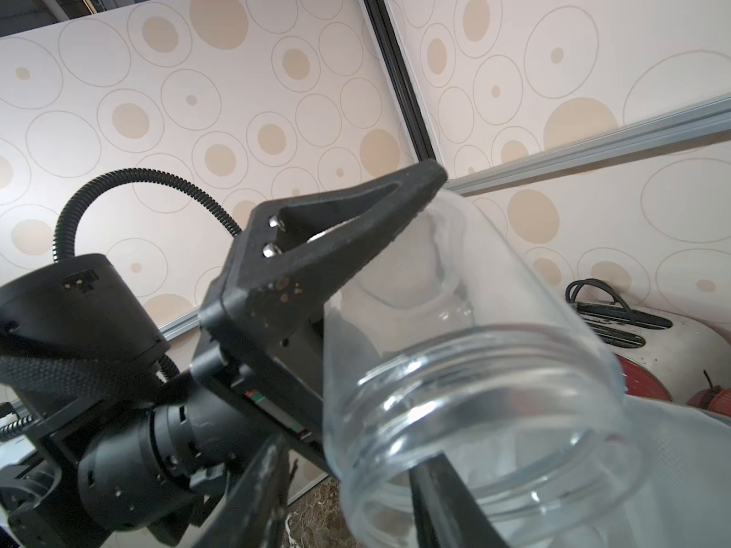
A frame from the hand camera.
[request] how far apart point (x=10, y=516) and point (x=631, y=344)
A) 99.0 centimetres
B) 34.4 centimetres
C) 58.3 centimetres
D) 168.0 centimetres
[reply] C
[request] how far apart point (x=616, y=114) and point (x=106, y=492)
A) 8.8 centimetres
B) 61.0 centimetres
C) 16.8 centimetres
D) 32.0 centimetres
[reply] B
[request] how far apart point (x=216, y=525) and point (x=50, y=153)
A) 71.1 centimetres
B) 146.1 centimetres
[reply] A
[request] Can you tell me whether point (x=612, y=260) or point (x=616, y=114) is closer to the camera?
A) point (x=616, y=114)
B) point (x=612, y=260)
[reply] A
[request] How far is point (x=216, y=525) from me, looking through this camera?
A) 3.0 centimetres
B) 6.0 centimetres
[reply] B
